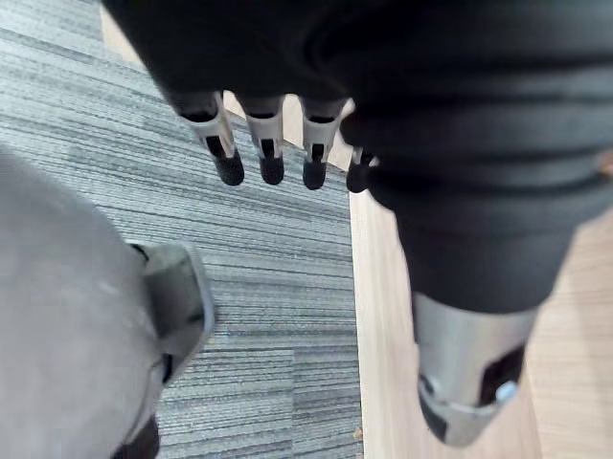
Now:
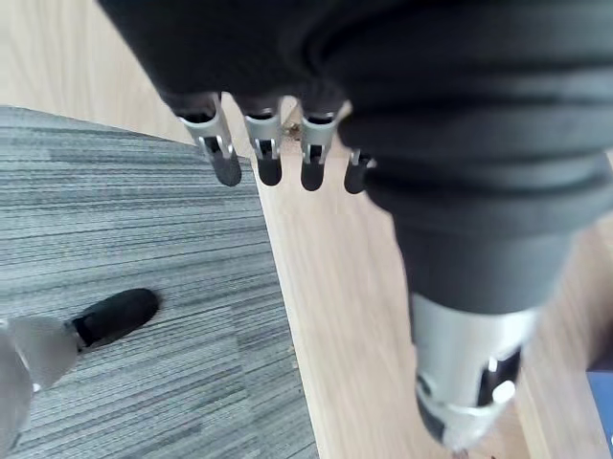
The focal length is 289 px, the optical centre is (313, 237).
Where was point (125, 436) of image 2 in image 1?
out of view
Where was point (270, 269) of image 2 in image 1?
[349, 312]
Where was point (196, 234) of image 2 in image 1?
[274, 248]
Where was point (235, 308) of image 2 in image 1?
[298, 354]
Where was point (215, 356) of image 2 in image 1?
[261, 417]
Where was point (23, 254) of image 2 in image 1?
hidden
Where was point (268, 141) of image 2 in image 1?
on the gripper
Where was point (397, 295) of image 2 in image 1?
hidden
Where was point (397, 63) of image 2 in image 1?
on the gripper
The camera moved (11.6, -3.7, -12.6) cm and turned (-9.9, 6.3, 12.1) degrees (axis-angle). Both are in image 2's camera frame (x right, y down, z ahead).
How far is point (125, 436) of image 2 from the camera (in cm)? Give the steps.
Same point in image 1: out of view, so can't triangulate
Estimated depth ≈ 45.0 cm
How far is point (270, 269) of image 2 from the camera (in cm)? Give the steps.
Same point in image 1: (349, 312)
Lens distortion: small
Corrected for the turn = (349, 312) rotated by (9.9, -6.3, -12.1) degrees = (326, 255)
Disparity in x = 326 - 270 = 56 px
Pixels from centre = 326 - 313 = 13 px
Depth = (focal length × move right - pixels from centre × move ahead) / disparity = (289 × 11.6 - 13 × (-12.6)) / 56 = (3352.4 - (-163.8)) / 56 = 3516.2 / 56 = 62.8 cm
